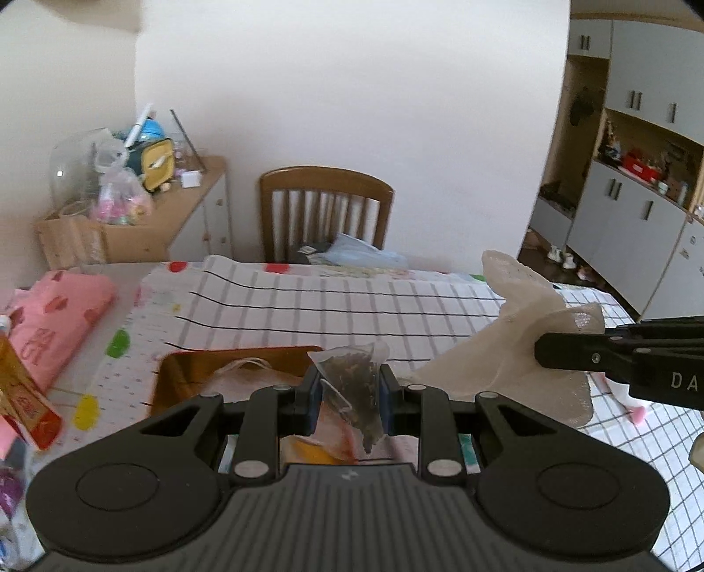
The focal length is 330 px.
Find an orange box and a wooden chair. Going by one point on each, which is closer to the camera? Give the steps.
Orange box: pixel (185, 379), depth: about 32.7 cm
Wooden chair: pixel (326, 211), depth: about 114.9 cm
Depths: 32.7 < 114.9
Closer to the camera: orange box
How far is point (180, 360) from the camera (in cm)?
31.5
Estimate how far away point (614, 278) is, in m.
1.853
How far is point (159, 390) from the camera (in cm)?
27.9
